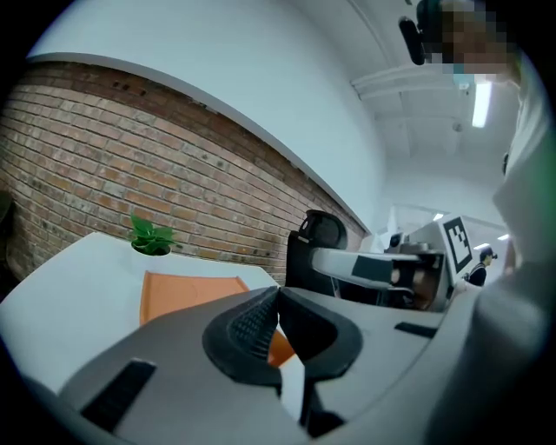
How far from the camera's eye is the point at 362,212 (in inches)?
62.20

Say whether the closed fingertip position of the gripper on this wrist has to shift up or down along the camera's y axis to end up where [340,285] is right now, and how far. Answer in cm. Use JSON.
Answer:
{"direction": "down", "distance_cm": 2.0}

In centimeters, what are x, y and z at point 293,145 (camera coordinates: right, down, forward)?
(8.3, -45.8, 71.1)

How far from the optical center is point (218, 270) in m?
0.51

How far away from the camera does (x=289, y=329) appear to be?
86 mm

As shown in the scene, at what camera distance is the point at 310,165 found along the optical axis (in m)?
0.83

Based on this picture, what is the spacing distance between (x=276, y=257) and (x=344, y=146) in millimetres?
1166

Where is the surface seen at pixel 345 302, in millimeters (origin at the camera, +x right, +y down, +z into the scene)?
(42, 51, 70)

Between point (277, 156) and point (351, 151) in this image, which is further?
point (351, 151)

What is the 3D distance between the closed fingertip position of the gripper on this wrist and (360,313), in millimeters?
65

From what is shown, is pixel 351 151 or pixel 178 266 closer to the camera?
pixel 178 266

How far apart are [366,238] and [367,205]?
0.86 m

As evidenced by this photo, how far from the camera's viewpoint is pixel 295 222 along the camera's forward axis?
1036 millimetres

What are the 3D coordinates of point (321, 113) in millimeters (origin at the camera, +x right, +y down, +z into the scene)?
(321, -826, 795)

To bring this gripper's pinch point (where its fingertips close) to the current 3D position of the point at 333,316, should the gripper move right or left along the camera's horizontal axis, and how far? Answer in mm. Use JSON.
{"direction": "right", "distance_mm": 20}

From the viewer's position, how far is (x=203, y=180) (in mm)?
590

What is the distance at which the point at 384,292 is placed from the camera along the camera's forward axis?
111 millimetres

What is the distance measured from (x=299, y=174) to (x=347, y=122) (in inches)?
31.53

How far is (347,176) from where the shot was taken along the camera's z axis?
3.801 feet

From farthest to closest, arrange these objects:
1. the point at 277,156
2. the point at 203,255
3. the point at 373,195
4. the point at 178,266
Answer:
the point at 373,195 > the point at 277,156 > the point at 203,255 > the point at 178,266

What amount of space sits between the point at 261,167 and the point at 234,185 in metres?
0.20

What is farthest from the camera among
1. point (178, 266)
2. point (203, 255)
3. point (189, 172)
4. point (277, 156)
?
point (277, 156)

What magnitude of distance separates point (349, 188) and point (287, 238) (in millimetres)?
844

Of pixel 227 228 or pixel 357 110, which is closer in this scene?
pixel 227 228

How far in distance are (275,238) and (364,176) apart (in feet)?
4.56

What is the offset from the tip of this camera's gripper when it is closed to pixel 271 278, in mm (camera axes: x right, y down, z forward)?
(-47, 230, 522)

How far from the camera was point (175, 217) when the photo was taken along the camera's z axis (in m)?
0.54
